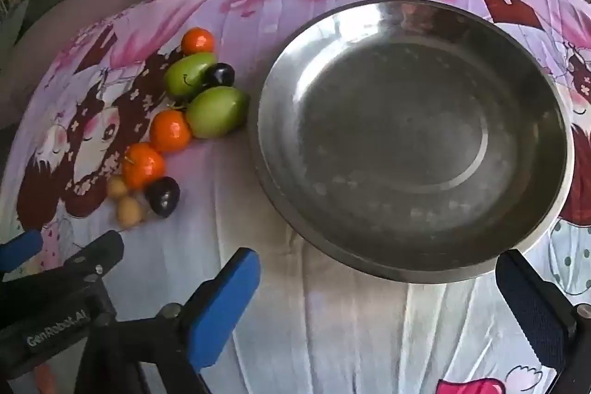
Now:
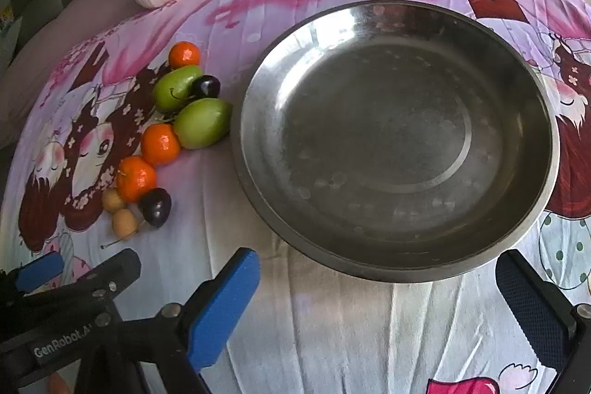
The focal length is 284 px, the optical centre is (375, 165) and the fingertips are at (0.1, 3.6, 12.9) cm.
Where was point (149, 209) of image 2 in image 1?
[156, 199]
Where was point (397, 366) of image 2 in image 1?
[409, 366]
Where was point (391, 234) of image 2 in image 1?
[409, 234]
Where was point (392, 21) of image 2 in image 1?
[418, 21]
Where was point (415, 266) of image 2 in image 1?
[433, 267]
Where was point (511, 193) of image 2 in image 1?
[525, 199]
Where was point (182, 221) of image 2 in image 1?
[191, 212]
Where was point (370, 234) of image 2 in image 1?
[387, 234]
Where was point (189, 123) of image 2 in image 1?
[201, 112]
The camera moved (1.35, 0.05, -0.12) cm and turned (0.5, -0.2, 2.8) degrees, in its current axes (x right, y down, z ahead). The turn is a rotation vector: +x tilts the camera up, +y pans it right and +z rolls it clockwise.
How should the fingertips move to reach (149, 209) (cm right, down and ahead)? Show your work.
In image 1: (156, 199)
Lens distortion: too large to triangulate
Estimated depth ≈ 16.0 cm
Right of the camera ≈ -16.8 cm
Down from the camera ≈ 3.3 cm
From the fingertips = (right, down, depth) - fingertips = (-16.8, 3.3, 16.0) - (0.1, 3.6, 12.9) = (-16.9, -0.3, 3.1) cm
Between the fingers? no
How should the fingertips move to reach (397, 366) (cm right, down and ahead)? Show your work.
In image 1: (409, 366)
Lens distortion: too large to triangulate
Estimated depth ≈ 13.8 cm
Right of the camera ≈ 1.3 cm
Down from the camera ≈ 11.9 cm
From the fingertips = (right, down, depth) - fingertips = (1.3, 11.9, 13.8) - (0.1, 3.6, 12.9) = (1.2, 8.3, 0.9) cm
Between the fingers? no
